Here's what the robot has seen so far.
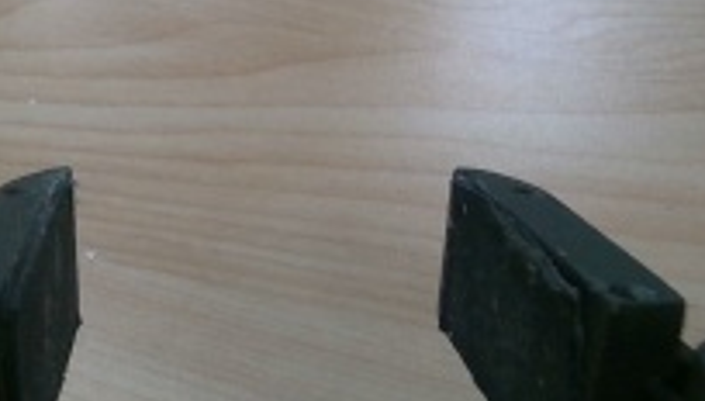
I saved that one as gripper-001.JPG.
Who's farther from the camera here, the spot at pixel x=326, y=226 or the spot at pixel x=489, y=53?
the spot at pixel x=489, y=53
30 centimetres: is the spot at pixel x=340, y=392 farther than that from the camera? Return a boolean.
false
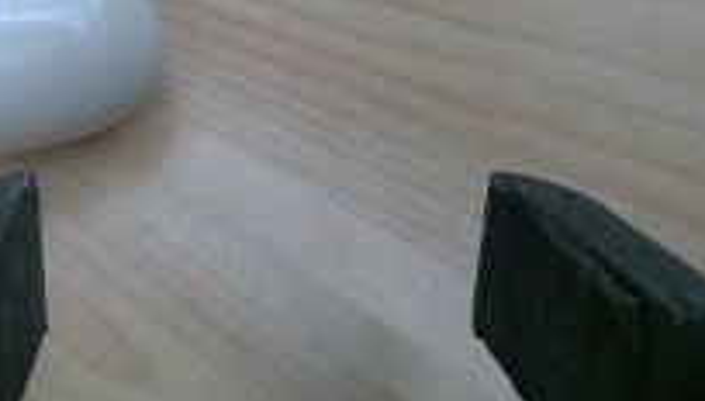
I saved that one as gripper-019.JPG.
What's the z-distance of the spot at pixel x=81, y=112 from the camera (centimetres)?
approx. 13.1 centimetres
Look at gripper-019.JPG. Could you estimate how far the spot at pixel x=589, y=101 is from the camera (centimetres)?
approx. 16.5 centimetres
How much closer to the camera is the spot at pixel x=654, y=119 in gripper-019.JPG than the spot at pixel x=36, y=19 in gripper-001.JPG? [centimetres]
3.9 centimetres
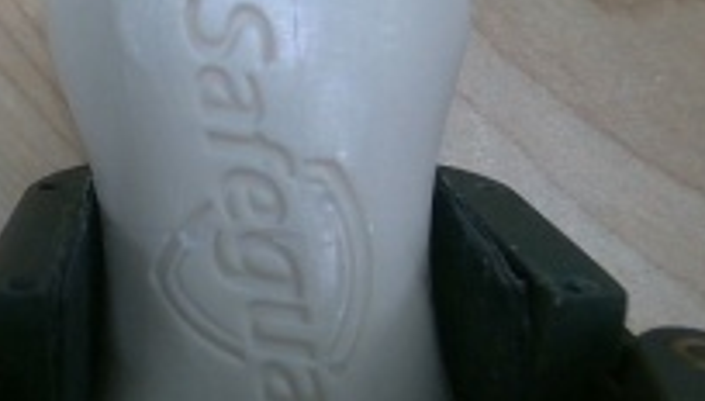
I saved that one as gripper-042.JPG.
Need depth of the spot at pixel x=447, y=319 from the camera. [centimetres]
approx. 8.9 centimetres
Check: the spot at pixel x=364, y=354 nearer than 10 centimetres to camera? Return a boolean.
true
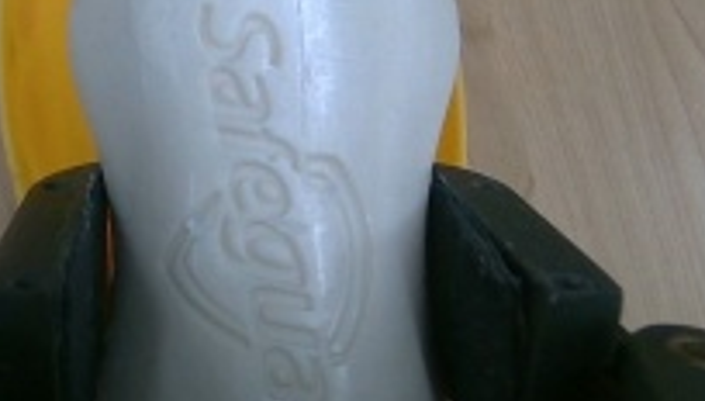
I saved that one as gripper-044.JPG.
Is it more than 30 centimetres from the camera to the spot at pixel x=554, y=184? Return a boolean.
false
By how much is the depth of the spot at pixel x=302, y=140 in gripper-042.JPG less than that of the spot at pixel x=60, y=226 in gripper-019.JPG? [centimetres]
6.3 centimetres
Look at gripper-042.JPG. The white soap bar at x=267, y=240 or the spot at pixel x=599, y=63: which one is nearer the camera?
the white soap bar at x=267, y=240
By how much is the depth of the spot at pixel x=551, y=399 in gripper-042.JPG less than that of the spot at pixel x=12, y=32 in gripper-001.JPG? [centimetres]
12.4 centimetres
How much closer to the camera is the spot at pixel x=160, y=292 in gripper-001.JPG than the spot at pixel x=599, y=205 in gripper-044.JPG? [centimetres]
5.6 centimetres
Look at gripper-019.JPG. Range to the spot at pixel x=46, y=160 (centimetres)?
approx. 14.5 centimetres
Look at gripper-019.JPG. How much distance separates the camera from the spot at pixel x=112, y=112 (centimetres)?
approx. 13.6 centimetres
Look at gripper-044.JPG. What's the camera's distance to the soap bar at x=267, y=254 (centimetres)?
approx. 8.0 centimetres
